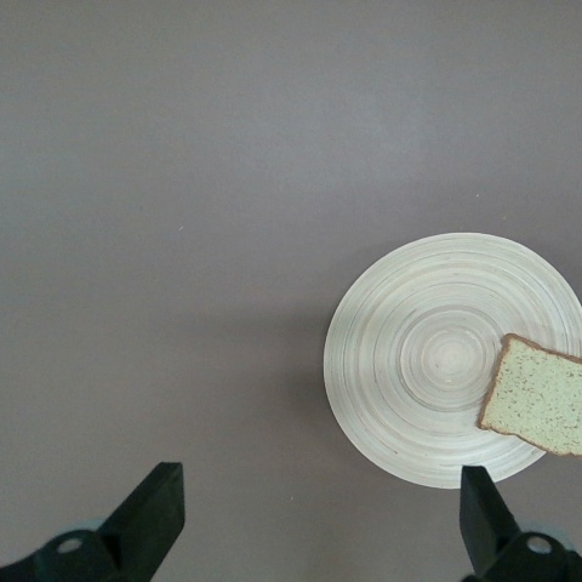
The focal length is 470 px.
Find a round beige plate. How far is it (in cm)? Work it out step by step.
Location: (429, 352)
Opposite edges: (392, 474), (511, 240)
Size in pixels = √((511 − 392)² + (474 − 240)²) = 263 px
Physical size ≈ 29.7 cm
Distance from the camera = focal length × physical size / size in pixels = 470 × 29.7 / 263 = 53.1 cm
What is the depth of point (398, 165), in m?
0.521
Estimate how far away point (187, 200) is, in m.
0.528
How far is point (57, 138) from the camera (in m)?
0.518
